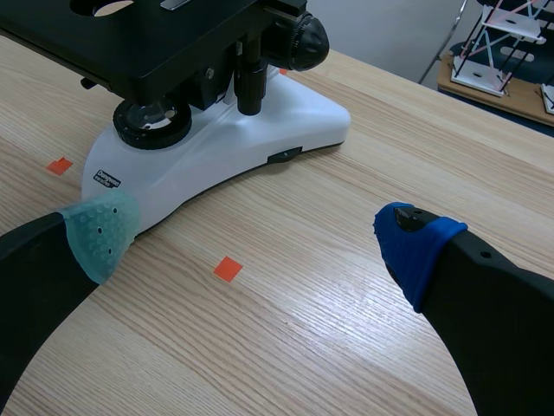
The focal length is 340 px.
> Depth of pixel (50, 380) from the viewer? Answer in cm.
about 24.3 cm
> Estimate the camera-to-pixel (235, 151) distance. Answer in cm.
about 32.3 cm
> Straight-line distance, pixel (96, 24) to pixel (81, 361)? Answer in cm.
about 23.2 cm
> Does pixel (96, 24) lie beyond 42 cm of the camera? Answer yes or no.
no
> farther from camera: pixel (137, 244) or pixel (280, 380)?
pixel (137, 244)
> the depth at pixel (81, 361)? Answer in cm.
about 25.1 cm
